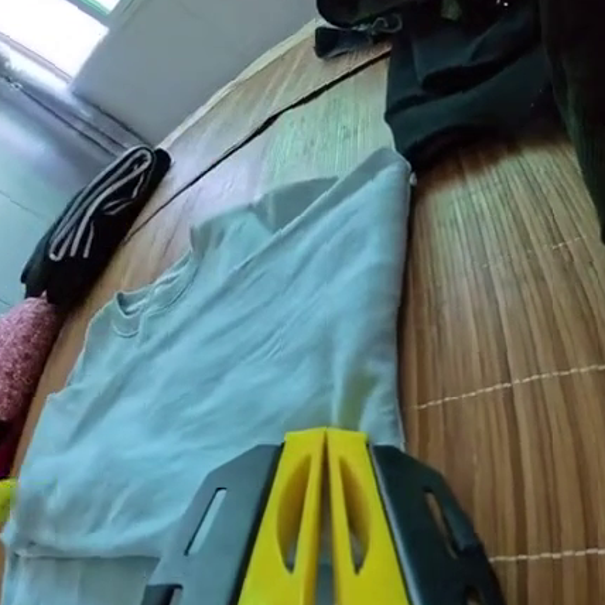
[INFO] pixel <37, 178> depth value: 1.878 m.
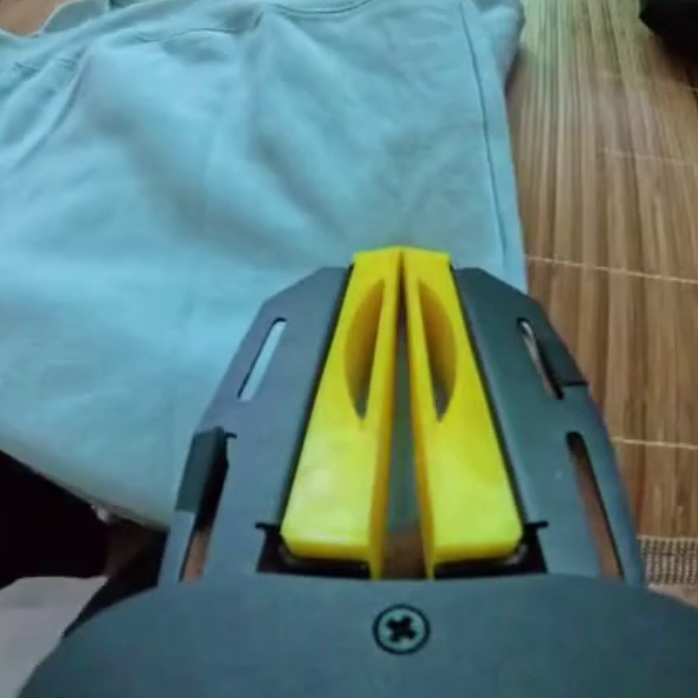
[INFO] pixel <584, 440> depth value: 0.071 m.
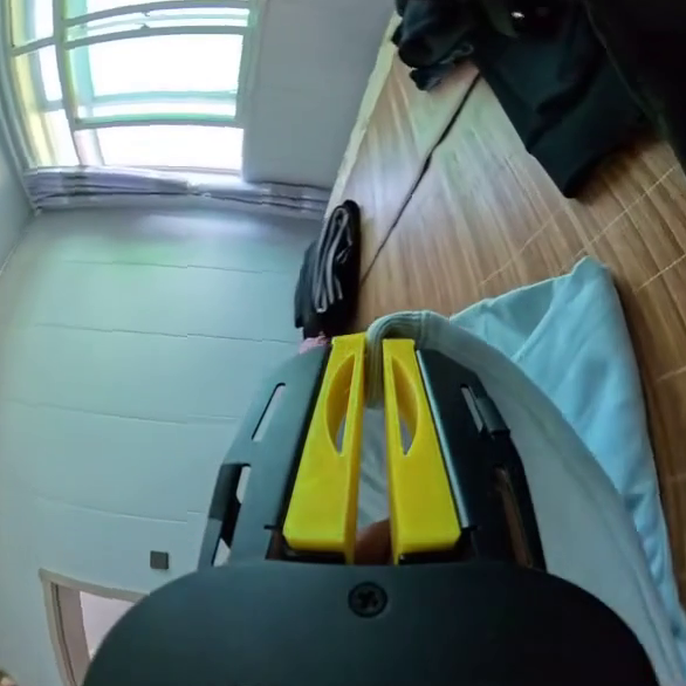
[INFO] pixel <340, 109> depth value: 1.717 m.
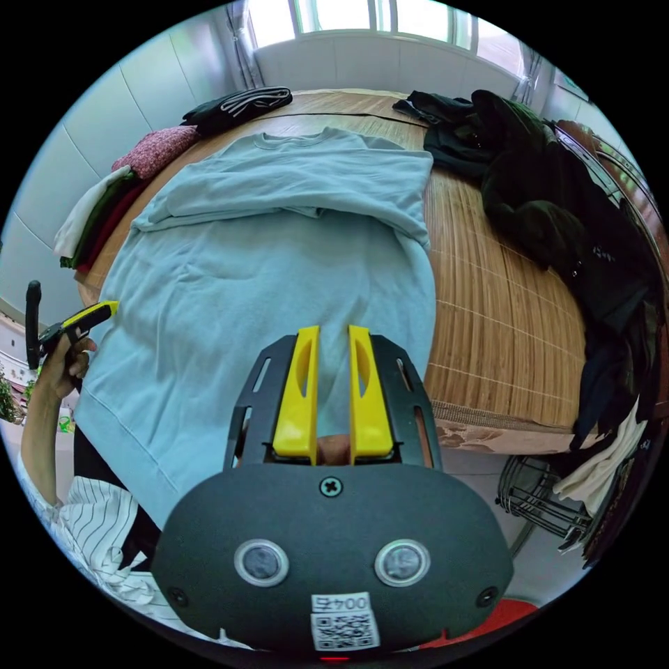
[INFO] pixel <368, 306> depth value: 0.163 m.
